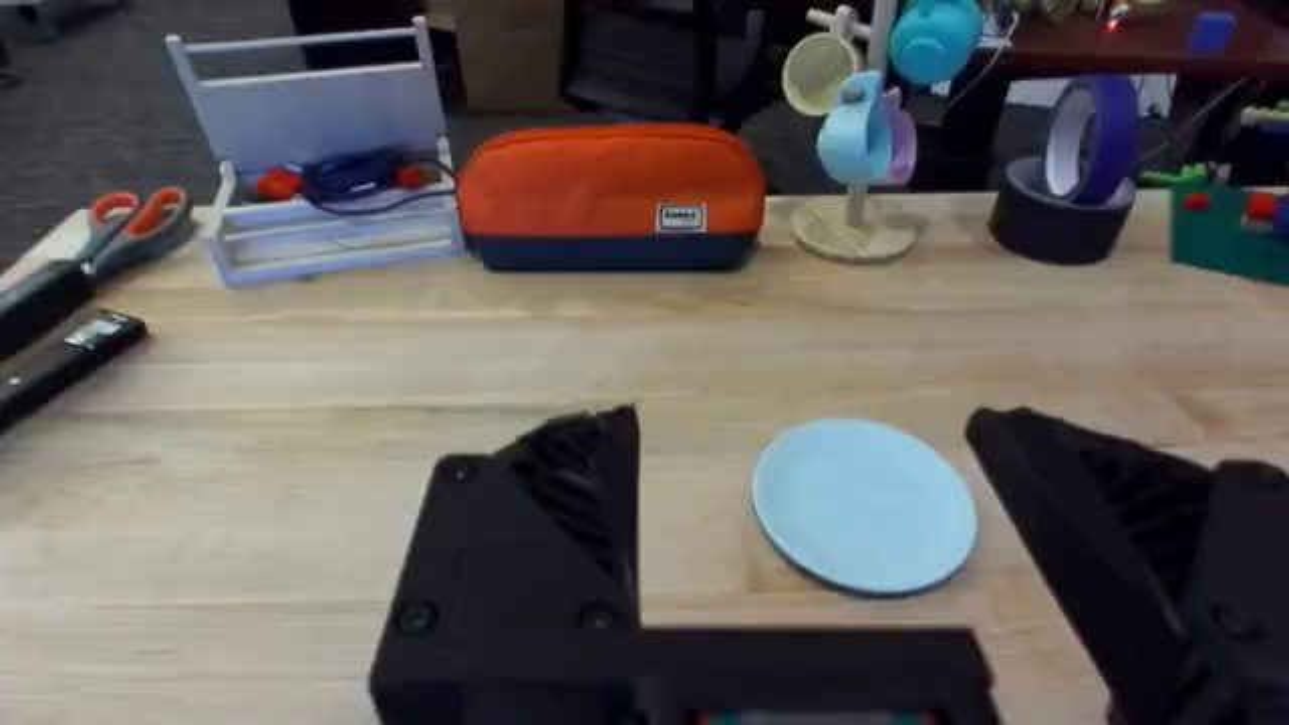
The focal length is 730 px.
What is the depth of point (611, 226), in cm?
54.8
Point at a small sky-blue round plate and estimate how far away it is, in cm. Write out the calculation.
Location: (867, 502)
Endpoints: (752, 507), (975, 507)
Size in the image = 975 − 752 = 223 px
True size ≈ 11.6 cm
Depth = focal length × true size ÷ size in the image = 730 × 11.6 ÷ 223 = 38.0 cm
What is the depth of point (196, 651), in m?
0.336
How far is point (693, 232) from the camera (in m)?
0.550
